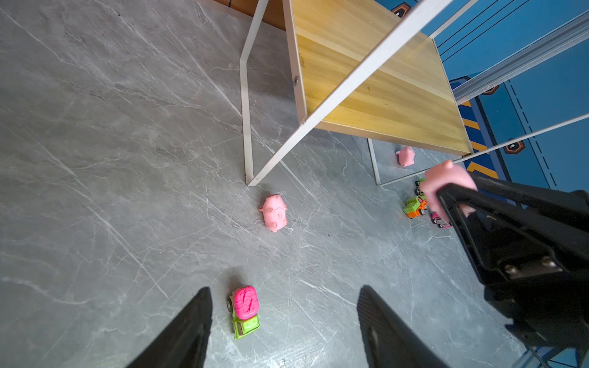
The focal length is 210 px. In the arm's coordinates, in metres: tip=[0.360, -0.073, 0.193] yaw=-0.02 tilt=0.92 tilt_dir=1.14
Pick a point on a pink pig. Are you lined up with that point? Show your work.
Pink pig: at (273, 208)
Going straight down, the gripper lands at: (214, 276)
Offset right in the image ≈ 0.062 m
Offset up in the image ≈ 0.075 m
Image right, in the arm's axes = (cos(yaw), sin(yaw)) = (cos(-0.02), sin(-0.02)) = (1.000, -0.020)
Image up, in the arm's axes = (-sin(yaw), cos(yaw)) = (0.020, 1.000)
Move = offset right × image right + offset up × image up = 0.062 × (1.000, -0.020) + 0.075 × (0.020, 1.000) = (0.064, 0.074) m
Target = tip + move = (0.360, -0.073) + (0.064, 0.074) = (0.424, 0.001) m
Distance to move = √(0.064² + 0.074²) = 0.098 m
Lined up (within 0.02 m)? 0.098 ≥ 0.02, so no
